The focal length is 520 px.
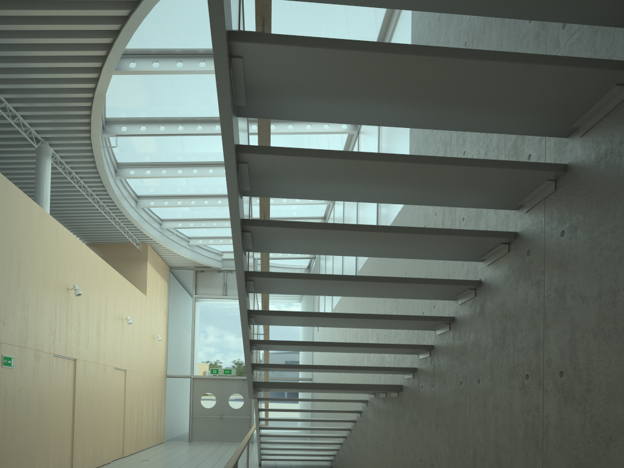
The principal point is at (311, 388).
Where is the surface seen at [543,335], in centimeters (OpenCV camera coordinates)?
(115, -26, 256)

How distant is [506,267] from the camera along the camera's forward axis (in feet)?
9.78

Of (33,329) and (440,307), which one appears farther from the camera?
(33,329)

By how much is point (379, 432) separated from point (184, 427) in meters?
11.5

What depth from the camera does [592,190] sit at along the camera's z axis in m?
2.19

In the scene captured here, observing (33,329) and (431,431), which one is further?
(33,329)

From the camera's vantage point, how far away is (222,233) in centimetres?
1483

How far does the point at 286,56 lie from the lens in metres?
1.86

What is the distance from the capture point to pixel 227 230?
14.6 metres

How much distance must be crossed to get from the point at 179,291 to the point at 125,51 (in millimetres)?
10409

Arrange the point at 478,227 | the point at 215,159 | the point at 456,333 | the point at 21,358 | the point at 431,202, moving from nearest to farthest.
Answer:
the point at 431,202 < the point at 478,227 < the point at 456,333 < the point at 21,358 < the point at 215,159

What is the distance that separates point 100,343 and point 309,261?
8.78 meters

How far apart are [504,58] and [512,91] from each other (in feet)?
0.67

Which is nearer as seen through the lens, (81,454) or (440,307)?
(440,307)

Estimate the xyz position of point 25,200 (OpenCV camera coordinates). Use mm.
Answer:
(-3867, -2538, 6982)

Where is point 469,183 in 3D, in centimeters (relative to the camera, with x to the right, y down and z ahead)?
(77, -101, 253)

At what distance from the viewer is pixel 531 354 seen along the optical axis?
2.67 meters

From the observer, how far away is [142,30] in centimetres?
628

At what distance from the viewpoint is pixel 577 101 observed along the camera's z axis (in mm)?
2101

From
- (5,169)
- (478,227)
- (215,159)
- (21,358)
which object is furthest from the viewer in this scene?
(215,159)

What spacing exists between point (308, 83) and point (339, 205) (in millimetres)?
9558

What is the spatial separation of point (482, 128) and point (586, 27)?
0.60 metres

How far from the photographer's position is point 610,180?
208cm
